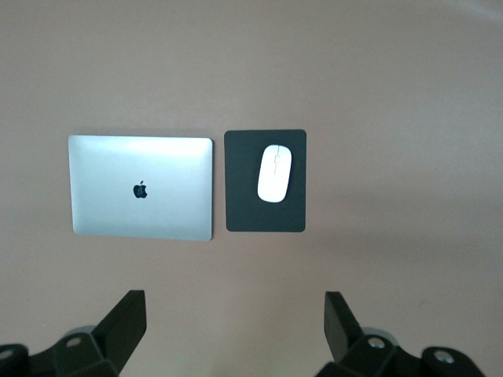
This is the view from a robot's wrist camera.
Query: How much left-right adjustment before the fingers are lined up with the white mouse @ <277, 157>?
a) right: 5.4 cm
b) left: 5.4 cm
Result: a
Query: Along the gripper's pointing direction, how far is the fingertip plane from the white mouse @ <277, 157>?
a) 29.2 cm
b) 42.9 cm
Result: b
